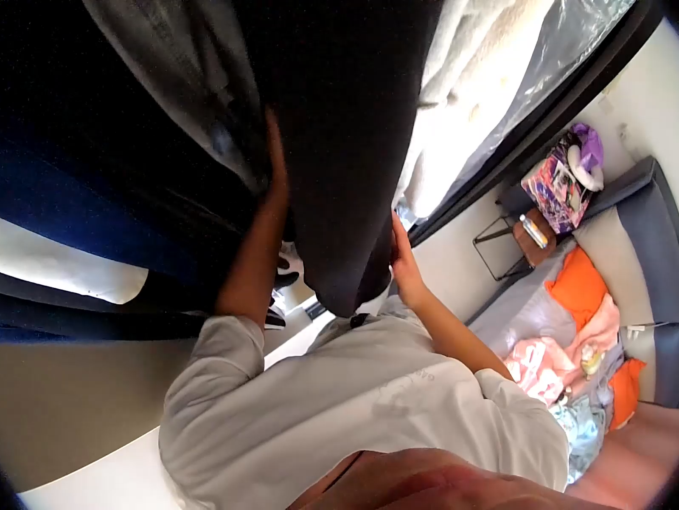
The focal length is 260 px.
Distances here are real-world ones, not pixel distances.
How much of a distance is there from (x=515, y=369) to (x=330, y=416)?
3.795 ft

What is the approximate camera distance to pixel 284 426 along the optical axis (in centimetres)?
20.9

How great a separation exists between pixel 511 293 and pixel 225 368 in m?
1.40

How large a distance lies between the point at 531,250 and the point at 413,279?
1148 mm

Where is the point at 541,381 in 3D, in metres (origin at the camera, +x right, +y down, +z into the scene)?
(1.040, 0.654, 0.927)

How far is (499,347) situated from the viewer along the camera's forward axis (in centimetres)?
103.6

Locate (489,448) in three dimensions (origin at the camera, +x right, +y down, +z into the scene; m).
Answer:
(0.150, 0.194, 0.175)

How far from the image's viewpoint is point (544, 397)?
3.071 feet

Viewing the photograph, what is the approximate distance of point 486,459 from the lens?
163mm

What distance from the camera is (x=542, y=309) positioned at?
3.375 feet

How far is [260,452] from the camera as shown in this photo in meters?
0.18

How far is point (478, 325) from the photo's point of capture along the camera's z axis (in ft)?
3.96

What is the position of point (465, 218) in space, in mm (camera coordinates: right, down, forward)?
(821, -237, 1559)

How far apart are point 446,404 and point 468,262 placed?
145.6cm

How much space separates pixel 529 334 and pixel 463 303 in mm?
513

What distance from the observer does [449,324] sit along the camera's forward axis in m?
0.42

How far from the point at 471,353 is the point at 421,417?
22.2 cm

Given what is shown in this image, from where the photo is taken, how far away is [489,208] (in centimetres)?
155.3
